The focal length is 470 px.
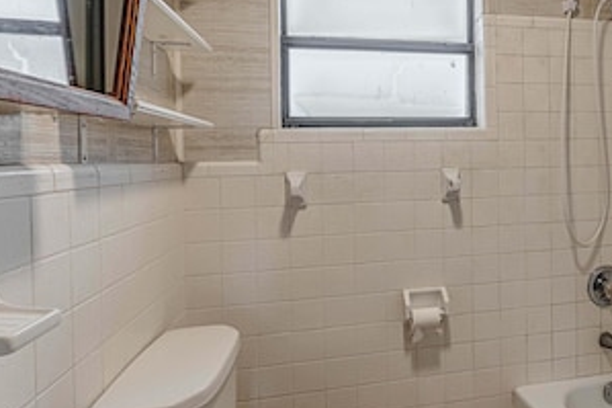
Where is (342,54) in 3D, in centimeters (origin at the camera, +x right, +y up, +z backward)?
(18, 63, -196)

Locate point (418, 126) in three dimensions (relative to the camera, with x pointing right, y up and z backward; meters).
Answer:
(0.49, 0.33, -1.92)

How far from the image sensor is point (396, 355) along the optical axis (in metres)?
1.90

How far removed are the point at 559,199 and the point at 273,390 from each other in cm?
135

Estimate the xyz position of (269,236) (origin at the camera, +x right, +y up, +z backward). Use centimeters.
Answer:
(-9, -11, -191)

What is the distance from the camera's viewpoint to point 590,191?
177 cm

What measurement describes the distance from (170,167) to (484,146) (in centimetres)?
114

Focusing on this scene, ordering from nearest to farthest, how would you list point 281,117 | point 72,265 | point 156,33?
point 72,265, point 156,33, point 281,117

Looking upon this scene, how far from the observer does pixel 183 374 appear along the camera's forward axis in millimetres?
1376

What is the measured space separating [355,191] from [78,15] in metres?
1.06

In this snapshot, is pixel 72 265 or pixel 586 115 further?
pixel 586 115

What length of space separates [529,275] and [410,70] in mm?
1008

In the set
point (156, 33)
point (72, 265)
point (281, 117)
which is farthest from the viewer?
point (281, 117)

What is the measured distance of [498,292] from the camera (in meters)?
1.84

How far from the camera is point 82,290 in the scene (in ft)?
4.01

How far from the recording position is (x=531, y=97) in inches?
69.4

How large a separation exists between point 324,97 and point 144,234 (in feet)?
2.76

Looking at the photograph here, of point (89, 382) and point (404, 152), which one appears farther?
point (404, 152)

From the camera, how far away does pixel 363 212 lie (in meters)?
1.86

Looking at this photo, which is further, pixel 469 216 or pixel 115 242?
pixel 469 216

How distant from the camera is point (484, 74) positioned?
1788 mm

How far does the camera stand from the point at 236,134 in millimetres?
1899

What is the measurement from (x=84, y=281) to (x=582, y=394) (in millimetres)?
1796
